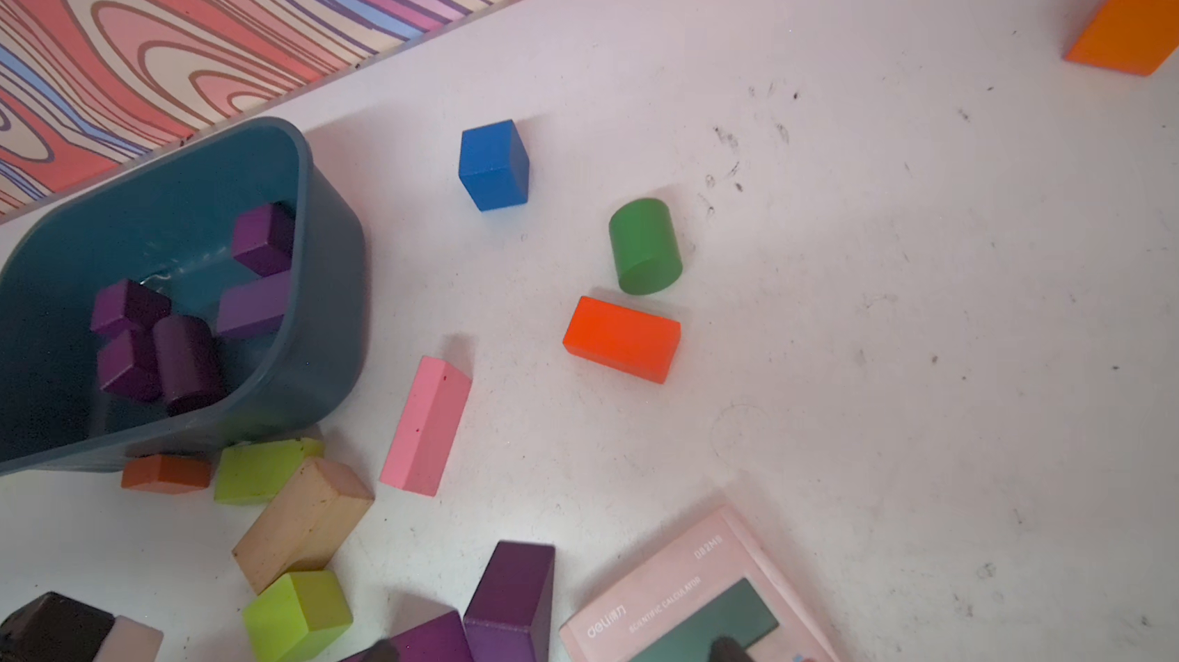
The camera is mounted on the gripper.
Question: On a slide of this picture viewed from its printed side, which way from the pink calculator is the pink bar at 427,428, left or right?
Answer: left

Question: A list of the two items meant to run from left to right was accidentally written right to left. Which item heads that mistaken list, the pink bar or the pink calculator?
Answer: the pink calculator

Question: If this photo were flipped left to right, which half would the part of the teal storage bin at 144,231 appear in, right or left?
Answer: right

